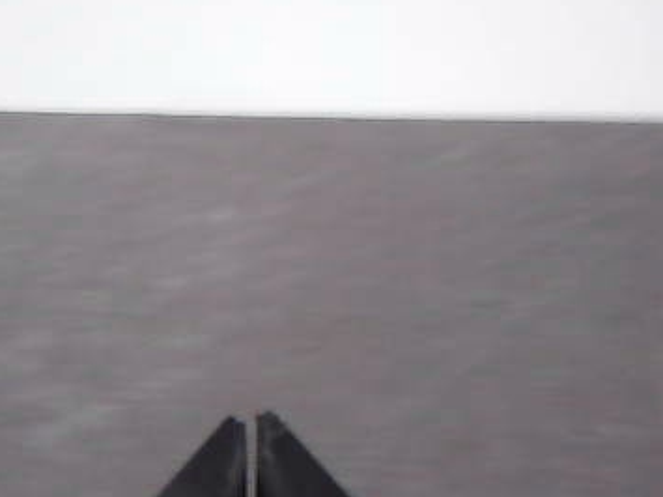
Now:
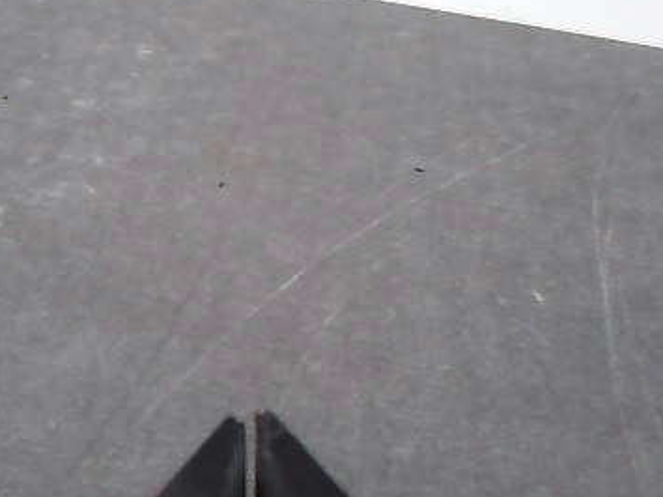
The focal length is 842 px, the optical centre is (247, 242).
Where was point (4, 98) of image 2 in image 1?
[110, 286]
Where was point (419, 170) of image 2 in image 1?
[494, 302]
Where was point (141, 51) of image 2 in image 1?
[222, 215]
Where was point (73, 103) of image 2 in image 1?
[170, 281]
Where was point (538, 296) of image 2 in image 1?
[626, 425]
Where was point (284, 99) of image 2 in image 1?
[358, 244]
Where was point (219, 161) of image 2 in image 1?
[307, 321]
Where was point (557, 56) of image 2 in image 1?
[615, 151]
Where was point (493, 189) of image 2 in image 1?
[569, 312]
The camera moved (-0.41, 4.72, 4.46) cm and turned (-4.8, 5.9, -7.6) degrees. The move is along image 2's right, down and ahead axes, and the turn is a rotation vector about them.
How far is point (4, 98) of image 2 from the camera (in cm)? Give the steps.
Same point in image 1: (110, 286)
Lens distortion: small
With the camera's turn undone = (110, 286) rotated by (4.8, -5.9, 7.6) degrees = (19, 191)
Disparity in y = 191 - 98 = 93 px
Pixels from centre = 191 - 242 = -51 px
Depth = (focal length × move down - pixels from centre × move ahead) / disparity = (842 × 4.72 - (-51) × 4.46) / 93 = (3974.24 - (-227.46)) / 93 = 4201.7 / 93 = 45.2 cm
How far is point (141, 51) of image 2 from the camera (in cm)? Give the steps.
Same point in image 1: (222, 215)
Lens distortion: small
With the camera's turn undone = (222, 215) rotated by (4.8, -5.9, 7.6) degrees = (143, 135)
Disparity in y = 135 - 51 = 84 px
Pixels from centre = 135 - 242 = -107 px
Depth = (focal length × move down - pixels from centre × move ahead) / disparity = (842 × 4.72 - (-107) × 4.46) / 84 = (3974.24 - (-477.22)) / 84 = 4451.46 / 84 = 53.0 cm
